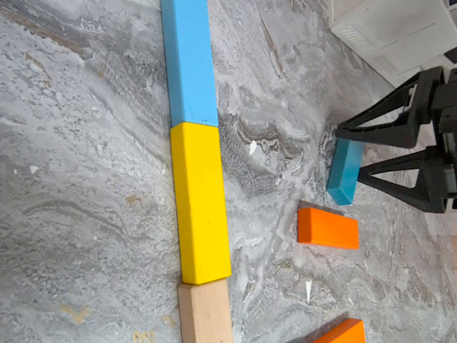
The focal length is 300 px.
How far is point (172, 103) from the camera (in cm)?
18.4
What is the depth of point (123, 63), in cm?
17.0
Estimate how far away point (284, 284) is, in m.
0.246
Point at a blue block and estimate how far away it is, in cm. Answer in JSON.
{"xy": [185, 28], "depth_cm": 18.1}
